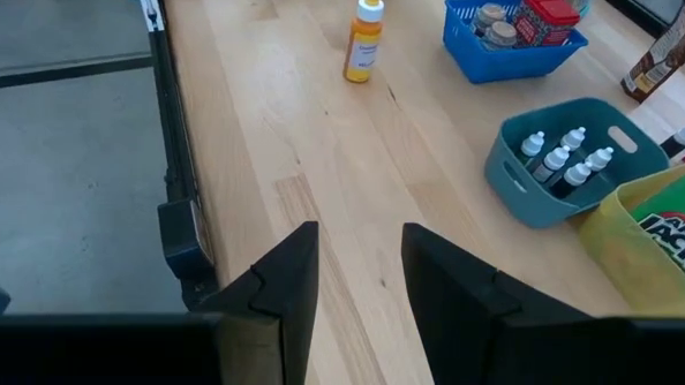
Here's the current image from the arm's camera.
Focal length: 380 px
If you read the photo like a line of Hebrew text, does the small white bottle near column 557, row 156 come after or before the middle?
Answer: before
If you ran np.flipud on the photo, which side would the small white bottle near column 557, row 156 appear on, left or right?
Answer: right
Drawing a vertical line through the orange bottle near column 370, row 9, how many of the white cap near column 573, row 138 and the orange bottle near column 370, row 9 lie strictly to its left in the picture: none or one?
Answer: none
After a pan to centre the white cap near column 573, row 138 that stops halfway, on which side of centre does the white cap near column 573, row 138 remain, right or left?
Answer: right
